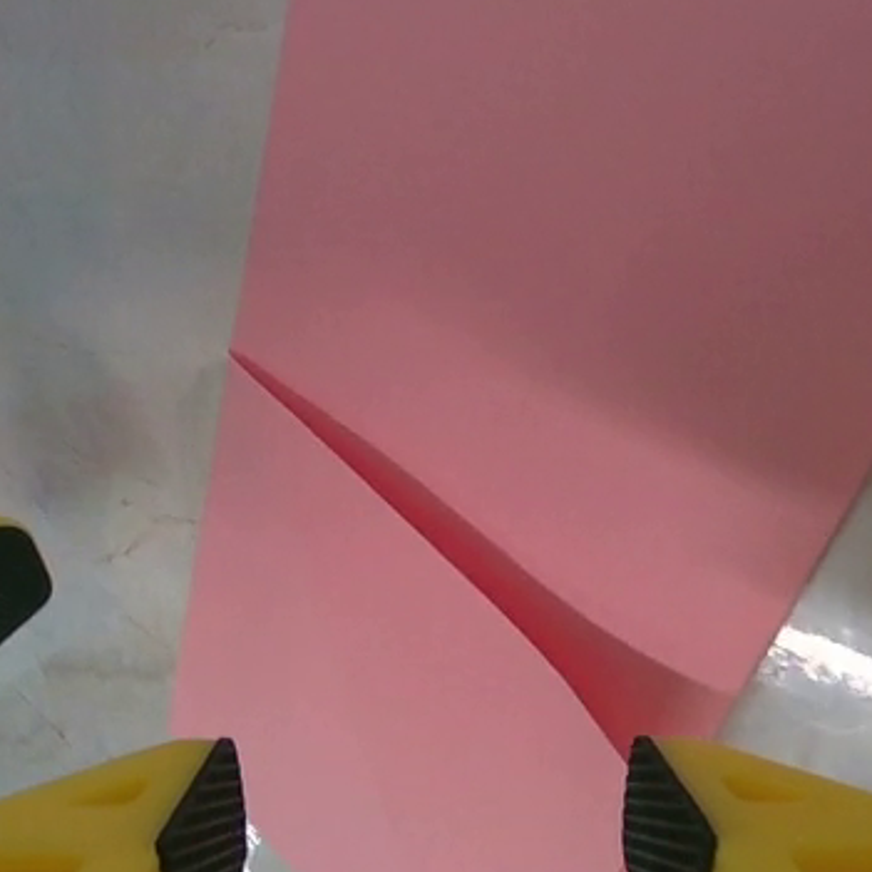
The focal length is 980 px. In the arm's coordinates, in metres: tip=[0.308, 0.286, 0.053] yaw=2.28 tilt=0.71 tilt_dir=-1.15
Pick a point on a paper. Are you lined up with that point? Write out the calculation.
Paper: pixel (669, 118)
Spot straight below the gripper: (646, 624)
Error right in the picture ≈ 0.001 m
Error up in the picture ≈ 0.061 m
Picture right, in the arm's axes = (cos(yaw), sin(yaw)) = (cos(2.28), sin(2.28)) = (-0.651, 0.759)
Picture up, in the arm's axes = (-sin(yaw), cos(yaw)) = (-0.759, -0.651)
Move = error right × picture right + error up × picture up = 0.001 × (-0.651, 0.759) + 0.061 × (-0.759, -0.651) = (-0.047, -0.039) m
Target = tip + move = (0.308, 0.286) + (-0.047, -0.039) = (0.261, 0.247) m
Length of the move = √((-0.047)² + (-0.039)²) = 0.061 m
Lined up (within 0.02 m)? 0.061 ≥ 0.02, so no
